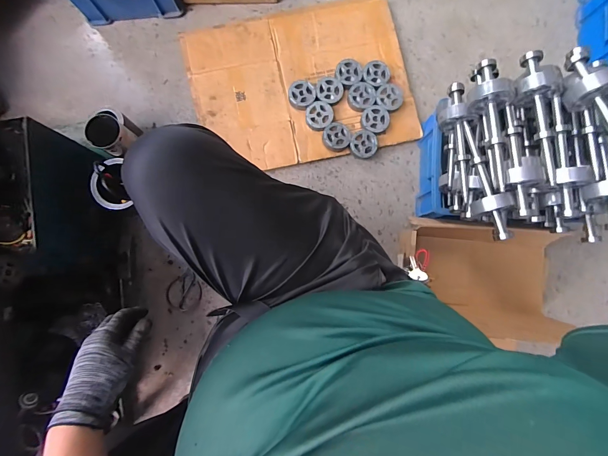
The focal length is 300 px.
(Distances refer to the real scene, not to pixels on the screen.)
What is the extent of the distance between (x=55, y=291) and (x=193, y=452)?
1.811 feet

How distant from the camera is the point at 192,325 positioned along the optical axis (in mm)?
842

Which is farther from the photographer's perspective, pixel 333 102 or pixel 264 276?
pixel 333 102

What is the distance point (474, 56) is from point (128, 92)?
106.8 cm

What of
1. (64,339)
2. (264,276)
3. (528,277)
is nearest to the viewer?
(264,276)

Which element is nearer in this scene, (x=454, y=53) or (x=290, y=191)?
(x=290, y=191)

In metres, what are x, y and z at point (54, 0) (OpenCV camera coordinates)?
(-0.775, -0.709, 0.943)

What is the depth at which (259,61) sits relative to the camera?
892mm

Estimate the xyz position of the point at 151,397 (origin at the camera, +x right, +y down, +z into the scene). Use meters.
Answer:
(-0.399, 0.442, 0.792)

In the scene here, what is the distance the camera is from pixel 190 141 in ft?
1.17

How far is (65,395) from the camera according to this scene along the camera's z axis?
0.40m

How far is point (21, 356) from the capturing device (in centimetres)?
59.8

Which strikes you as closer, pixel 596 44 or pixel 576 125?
pixel 576 125

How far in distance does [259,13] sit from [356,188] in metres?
0.63

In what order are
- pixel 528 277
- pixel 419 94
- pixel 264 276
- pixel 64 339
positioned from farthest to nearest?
pixel 419 94, pixel 528 277, pixel 64 339, pixel 264 276

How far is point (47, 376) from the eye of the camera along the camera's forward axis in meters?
0.71

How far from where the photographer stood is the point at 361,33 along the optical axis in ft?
2.98

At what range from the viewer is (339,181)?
891mm

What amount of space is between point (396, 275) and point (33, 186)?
724mm

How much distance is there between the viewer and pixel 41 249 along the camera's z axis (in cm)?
61.1

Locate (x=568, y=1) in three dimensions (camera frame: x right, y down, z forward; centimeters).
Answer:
(86.4, -74.1, 99.1)

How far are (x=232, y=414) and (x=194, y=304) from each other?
0.61 metres

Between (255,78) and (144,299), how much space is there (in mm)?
708
